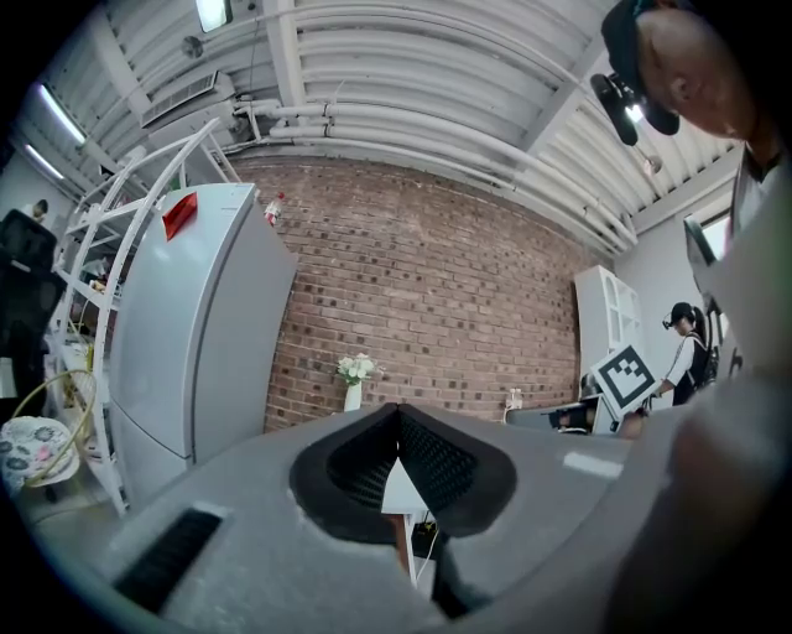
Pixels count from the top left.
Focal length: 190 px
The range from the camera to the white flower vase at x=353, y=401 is 849 mm.
